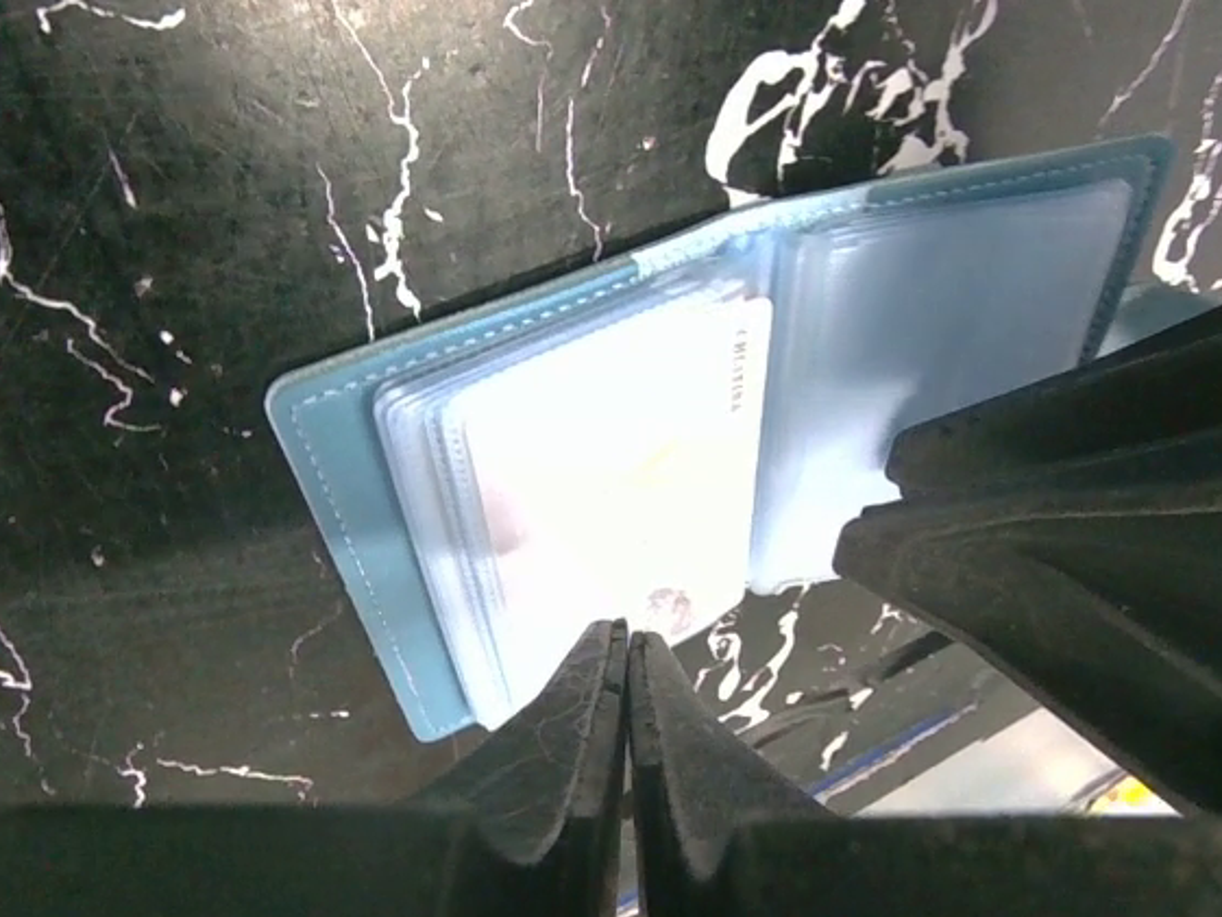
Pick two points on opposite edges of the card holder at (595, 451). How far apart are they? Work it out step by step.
True size: about 15.9 cm
Edges: (338, 569), (1122, 283)
Size in pixels = sqrt((1122 - 338)^2 + (569 - 283)^2) = 835 px
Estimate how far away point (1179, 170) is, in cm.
21.3
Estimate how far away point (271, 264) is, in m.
0.12
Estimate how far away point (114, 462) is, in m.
0.12
